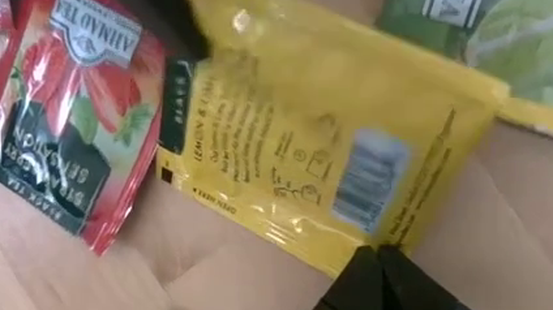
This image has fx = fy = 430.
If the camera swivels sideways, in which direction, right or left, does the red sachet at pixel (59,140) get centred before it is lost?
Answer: Left.
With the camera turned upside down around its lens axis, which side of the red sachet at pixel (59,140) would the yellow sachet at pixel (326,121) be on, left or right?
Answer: Left.
